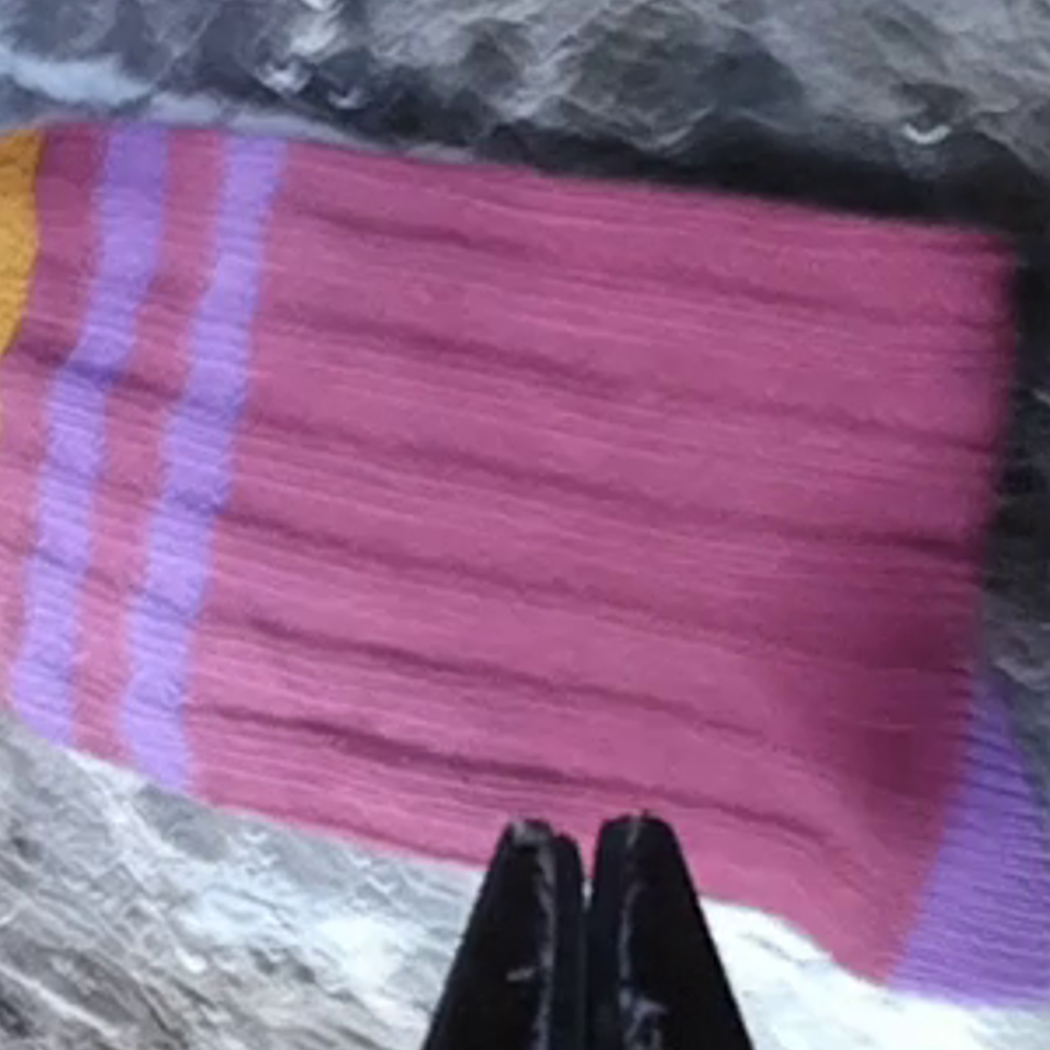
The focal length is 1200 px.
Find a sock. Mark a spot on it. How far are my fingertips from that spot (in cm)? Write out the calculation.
Where the fingertips would meet: pixel (590, 888), depth ≈ 8.1 cm
Sock: pixel (393, 502), depth ≈ 13.4 cm
Forward = object depth − fingertip depth = 13.4 − 8.1 = 5.3 cm
Right of the fingertips ≈ -2.1 cm
Down from the fingertips ≈ -2.5 cm
Straight-line distance = √(forward² + right² + down²) = √(5.3² + (-2.1)² + (-2.5)²) = 6.2 cm
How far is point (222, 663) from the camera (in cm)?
14.0
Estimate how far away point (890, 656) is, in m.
0.124
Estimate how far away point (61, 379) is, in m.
0.143
